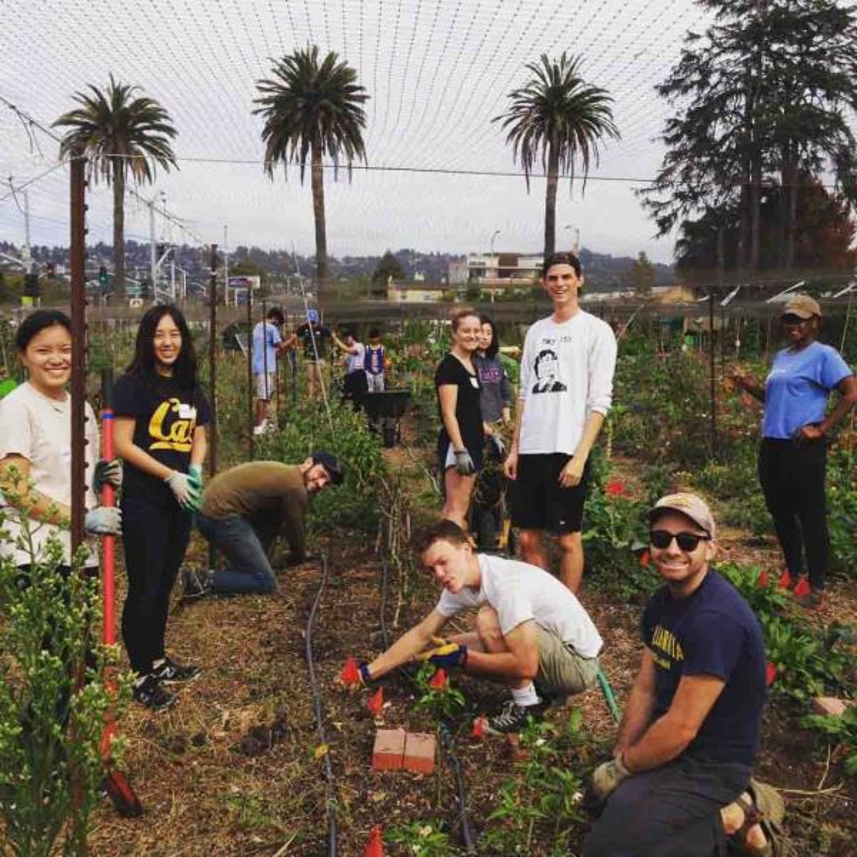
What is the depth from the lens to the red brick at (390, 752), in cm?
268.4
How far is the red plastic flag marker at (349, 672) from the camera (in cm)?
311.5
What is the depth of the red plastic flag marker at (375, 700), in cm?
294.9
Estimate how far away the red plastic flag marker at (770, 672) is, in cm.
286.5
